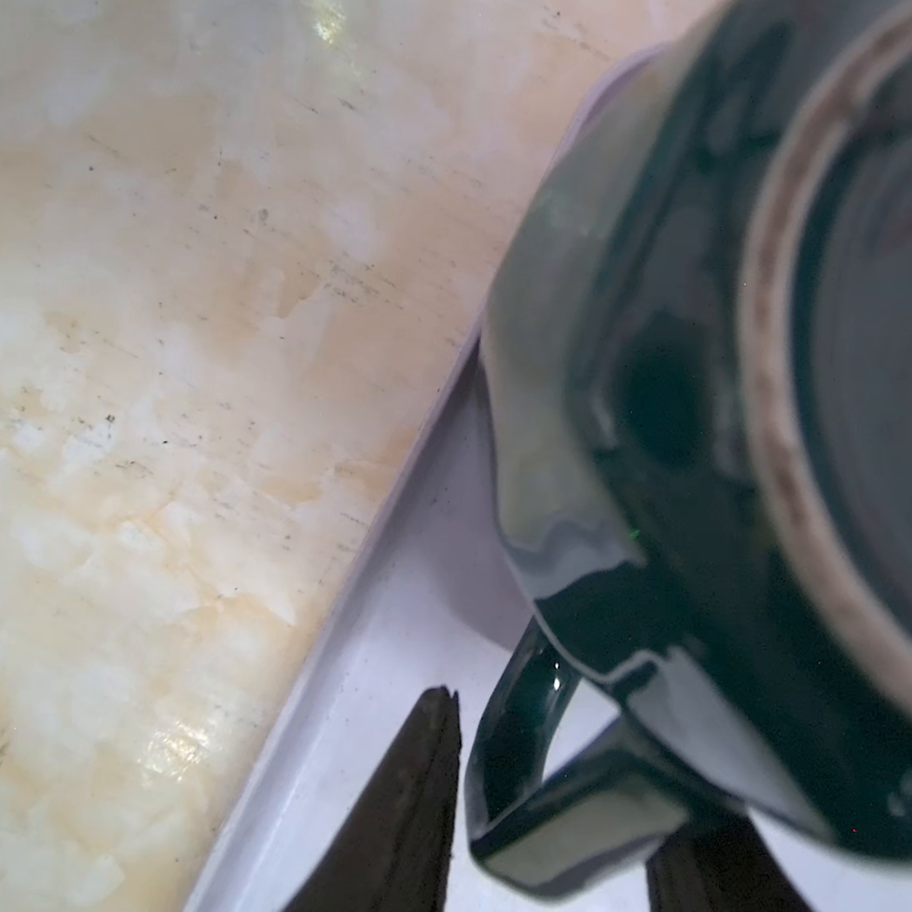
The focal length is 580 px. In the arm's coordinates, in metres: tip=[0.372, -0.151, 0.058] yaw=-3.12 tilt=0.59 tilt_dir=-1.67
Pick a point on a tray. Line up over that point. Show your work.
Tray: pixel (429, 615)
Where the gripper would land: (539, 722)
Gap right in the picture: about -0.022 m
Gap up in the picture: about 0.007 m
Picture right, in the arm's axes = (cos(yaw), sin(yaw)) = (cos(-3.12), sin(-3.12)) = (-1.000, -0.022)
Picture up, in the arm's axes = (-sin(yaw), cos(yaw)) = (0.022, -1.000)
Move = gap right * picture right + gap up * picture up = -0.022 * (-1.000, -0.022) + 0.007 * (0.022, -1.000) = (0.022, -0.007) m
Target = tip + move = (0.372, -0.151) + (0.022, -0.007) = (0.394, -0.158) m
Distance to move = sqrt(0.022^2 + (-0.007)^2) = 0.023 m
Lined up to begin with (within 0.02 m)? 0.023 >= 0.02, so no
